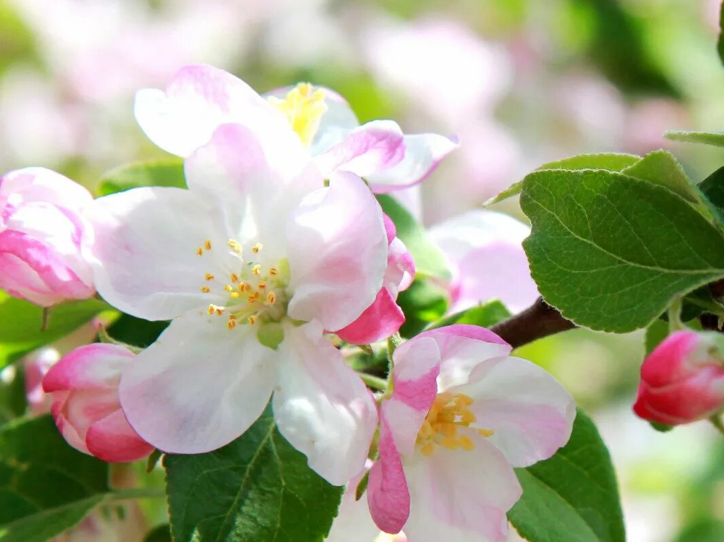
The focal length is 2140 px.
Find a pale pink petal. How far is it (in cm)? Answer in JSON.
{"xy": [336, 253], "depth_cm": 25.3}
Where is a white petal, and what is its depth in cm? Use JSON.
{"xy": [322, 407], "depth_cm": 24.9}
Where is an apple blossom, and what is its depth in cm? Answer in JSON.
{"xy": [247, 298], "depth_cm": 26.2}
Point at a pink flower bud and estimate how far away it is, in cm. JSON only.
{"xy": [36, 237], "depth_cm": 25.9}
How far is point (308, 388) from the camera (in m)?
0.25
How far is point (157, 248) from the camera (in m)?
0.26
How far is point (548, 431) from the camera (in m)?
0.26
